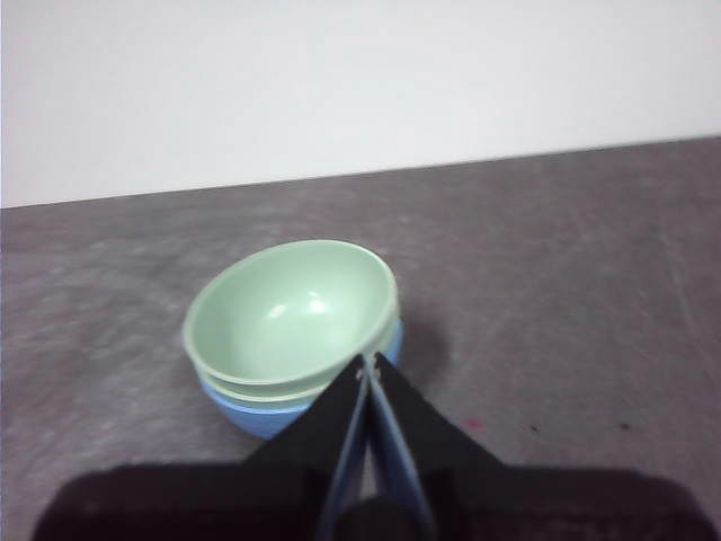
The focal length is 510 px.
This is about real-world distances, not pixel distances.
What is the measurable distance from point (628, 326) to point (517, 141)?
42.3 cm

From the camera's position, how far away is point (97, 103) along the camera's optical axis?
0.802 metres

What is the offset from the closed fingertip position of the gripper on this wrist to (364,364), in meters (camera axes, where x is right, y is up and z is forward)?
(-0.001, 0.003, -0.012)

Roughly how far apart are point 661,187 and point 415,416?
600 millimetres

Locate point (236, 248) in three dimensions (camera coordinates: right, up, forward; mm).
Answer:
(-165, 25, 626)

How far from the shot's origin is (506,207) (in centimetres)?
60.5

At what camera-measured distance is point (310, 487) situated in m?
0.061

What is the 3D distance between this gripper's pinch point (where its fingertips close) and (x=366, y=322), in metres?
0.237

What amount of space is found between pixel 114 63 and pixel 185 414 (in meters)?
0.617

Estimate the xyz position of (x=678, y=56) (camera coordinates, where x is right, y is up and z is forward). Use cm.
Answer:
(39.9, 27.4, 65.7)

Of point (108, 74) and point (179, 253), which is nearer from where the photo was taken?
point (179, 253)

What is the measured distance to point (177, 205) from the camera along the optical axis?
79.5cm

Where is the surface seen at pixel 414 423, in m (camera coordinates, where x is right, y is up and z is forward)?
(0.008, -0.028, 0.093)

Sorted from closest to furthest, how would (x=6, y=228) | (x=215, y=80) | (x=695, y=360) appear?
1. (x=695, y=360)
2. (x=215, y=80)
3. (x=6, y=228)

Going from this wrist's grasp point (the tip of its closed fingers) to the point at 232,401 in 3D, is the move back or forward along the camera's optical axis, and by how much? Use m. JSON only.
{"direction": "forward", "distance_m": 0.164}

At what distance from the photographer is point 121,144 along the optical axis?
0.835 metres

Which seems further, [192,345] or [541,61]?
[541,61]

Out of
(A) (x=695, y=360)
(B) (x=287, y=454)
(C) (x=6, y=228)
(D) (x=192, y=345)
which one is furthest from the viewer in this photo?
(C) (x=6, y=228)

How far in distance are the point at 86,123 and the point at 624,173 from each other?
0.804 m

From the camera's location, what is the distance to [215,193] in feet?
2.701

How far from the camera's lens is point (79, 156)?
0.855 meters

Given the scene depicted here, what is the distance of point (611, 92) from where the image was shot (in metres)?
0.692

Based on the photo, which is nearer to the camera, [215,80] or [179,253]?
[179,253]

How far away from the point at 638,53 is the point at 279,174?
53.4 cm

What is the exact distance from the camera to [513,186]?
65.7 centimetres

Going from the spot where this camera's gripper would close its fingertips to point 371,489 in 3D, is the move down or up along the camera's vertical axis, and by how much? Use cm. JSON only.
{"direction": "down", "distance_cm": 10.3}

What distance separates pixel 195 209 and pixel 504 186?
453 millimetres
